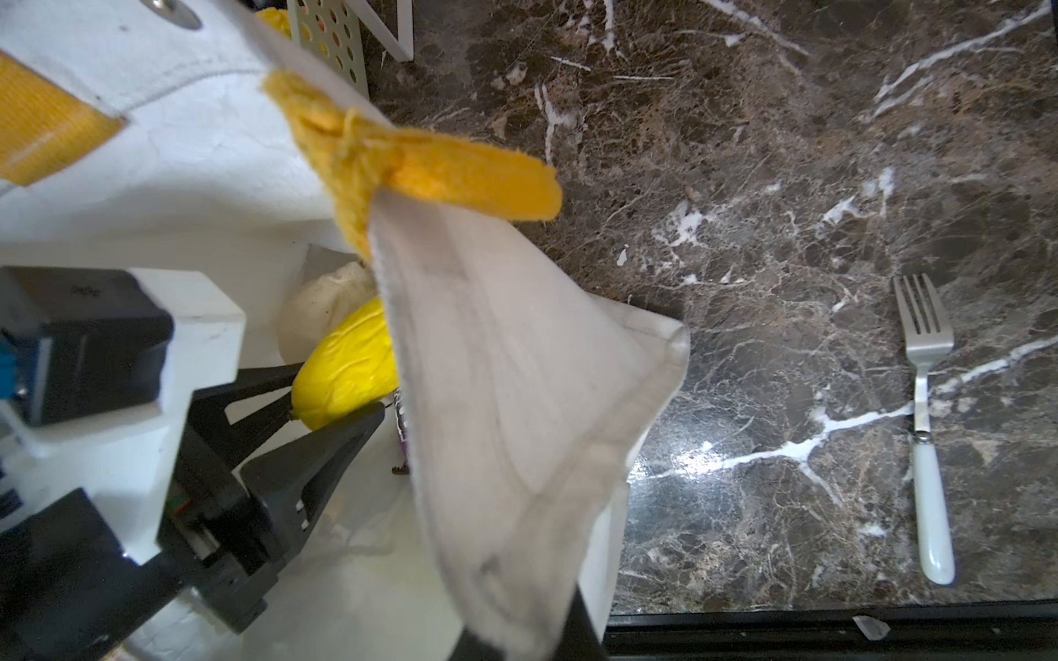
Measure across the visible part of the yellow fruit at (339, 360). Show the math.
Actual size ~ 4.0 cm
Edge pixels: (327, 336), (362, 406)
Size in pixels = sqrt((362 - 327)**2 + (406 - 336)**2) = 78 px
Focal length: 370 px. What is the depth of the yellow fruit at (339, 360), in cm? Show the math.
Depth = focal length * actual size / size in pixels = 370 * 4.0 / 78 = 19.0 cm
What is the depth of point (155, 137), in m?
0.111
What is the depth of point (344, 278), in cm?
26.2
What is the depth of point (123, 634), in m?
0.128
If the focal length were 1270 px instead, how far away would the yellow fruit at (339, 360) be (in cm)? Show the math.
Depth = focal length * actual size / size in pixels = 1270 * 4.0 / 78 = 65.1 cm
